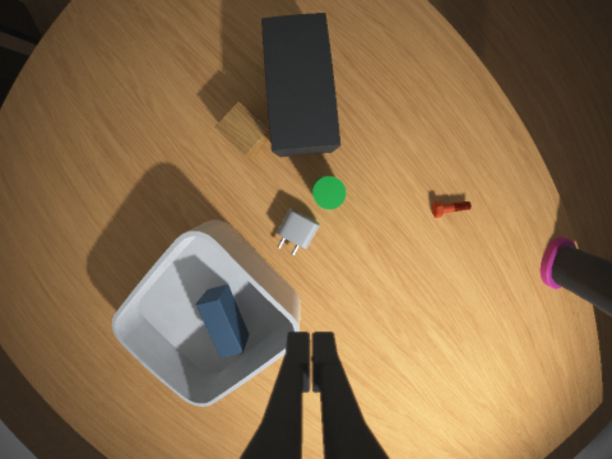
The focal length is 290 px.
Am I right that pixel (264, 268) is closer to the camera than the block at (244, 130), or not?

No.

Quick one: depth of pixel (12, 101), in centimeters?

I'd estimate 31.3cm.

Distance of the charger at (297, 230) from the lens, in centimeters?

About 33.5cm.

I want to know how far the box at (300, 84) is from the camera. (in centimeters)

It's about 24.2cm away.

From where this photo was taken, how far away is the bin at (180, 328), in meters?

0.387m or so.

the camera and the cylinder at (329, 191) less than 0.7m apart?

Yes.

